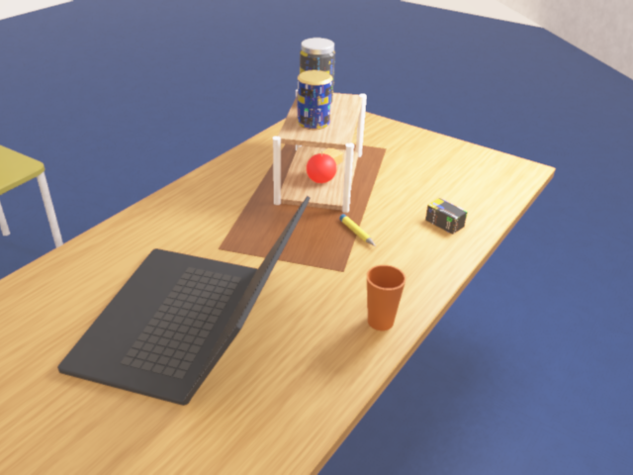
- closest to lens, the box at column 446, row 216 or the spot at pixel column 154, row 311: the spot at pixel column 154, row 311
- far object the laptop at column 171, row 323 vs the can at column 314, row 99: the can
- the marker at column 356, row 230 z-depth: 1.3 metres
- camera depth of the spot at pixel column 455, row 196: 1.5 metres
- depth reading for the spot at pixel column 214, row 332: 1.1 metres
